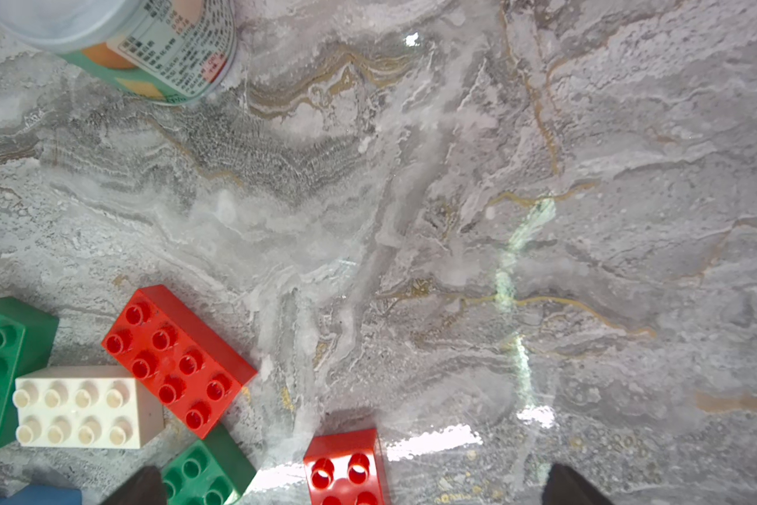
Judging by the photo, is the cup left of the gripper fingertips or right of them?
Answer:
Left.
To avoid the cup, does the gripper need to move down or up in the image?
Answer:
Down.
